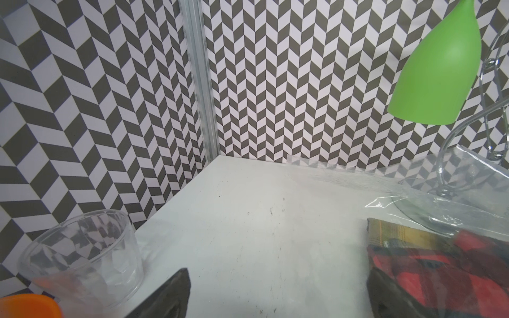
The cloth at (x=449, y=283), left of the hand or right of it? right
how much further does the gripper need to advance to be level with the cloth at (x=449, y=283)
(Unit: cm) 6.8
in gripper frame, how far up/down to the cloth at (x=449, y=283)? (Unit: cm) down: 12.9
